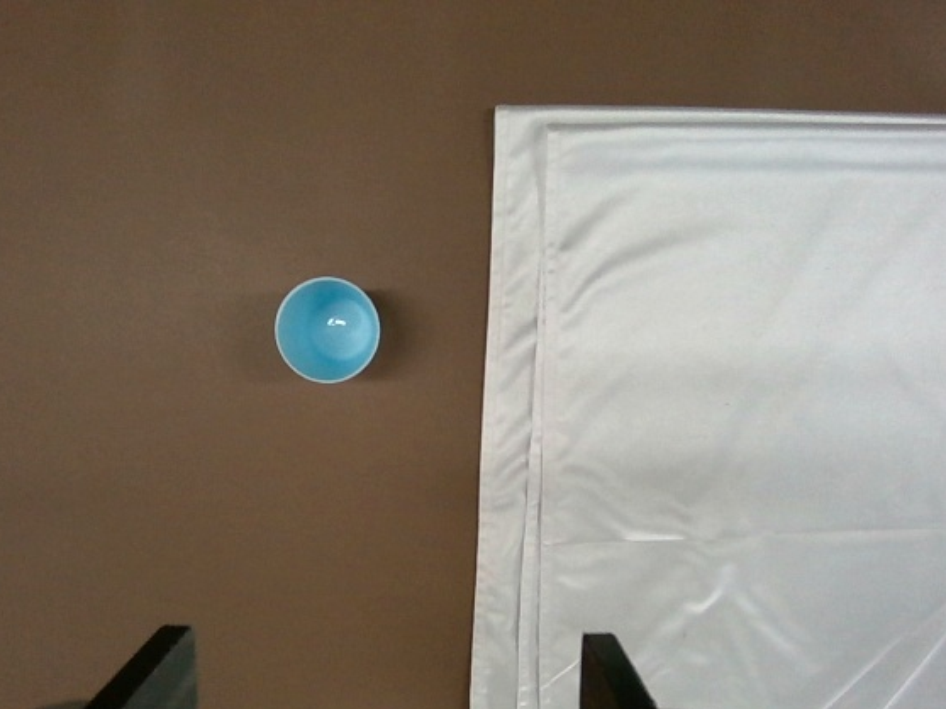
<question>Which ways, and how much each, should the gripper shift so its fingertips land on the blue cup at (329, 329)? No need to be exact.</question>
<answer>left by 3 inches, up by 4 inches, forward by 15 inches</answer>
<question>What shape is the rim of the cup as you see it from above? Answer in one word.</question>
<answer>Circular</answer>
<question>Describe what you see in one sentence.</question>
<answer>A small light-blue cup sits on a brown surface to the left of a folded white cloth, with the dark tips of my gripper showing at the bottom edge.</answer>
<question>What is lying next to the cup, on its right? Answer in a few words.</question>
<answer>A folded white cloth</answer>
